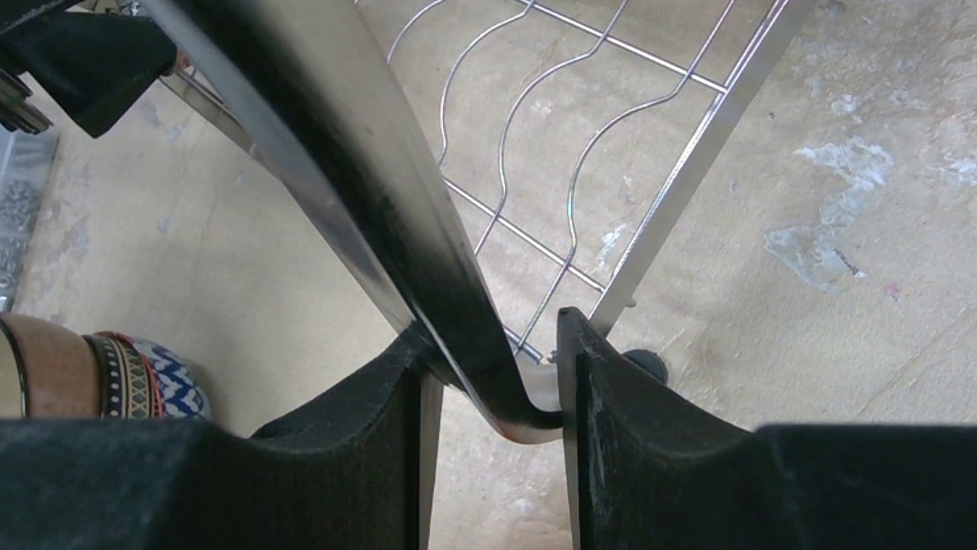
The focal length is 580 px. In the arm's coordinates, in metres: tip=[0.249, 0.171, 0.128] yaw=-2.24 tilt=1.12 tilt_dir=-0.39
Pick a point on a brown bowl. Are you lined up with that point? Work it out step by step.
Brown bowl: pixel (17, 363)
Going straight down, the gripper lands at: (636, 328)
Offset right in the picture ≈ -0.257 m
Offset up in the picture ≈ -0.015 m
Picture right, in the arm's axes = (cos(yaw), sin(yaw)) = (cos(-2.24), sin(-2.24)) = (-0.620, -0.784)
Picture up, in the arm's axes = (-sin(yaw), cos(yaw)) = (0.784, -0.620)
Move = offset right * picture right + offset up * picture up = -0.257 * (-0.620, -0.784) + (-0.015) * (0.784, -0.620) = (0.148, 0.211) m
Goal = tip + move = (0.249, 0.171) + (0.148, 0.211) = (0.397, 0.382) m
Distance to move = sqrt(0.148^2 + 0.211^2) = 0.258 m
Lined up (within 0.02 m)? 0.258 >= 0.02, so no
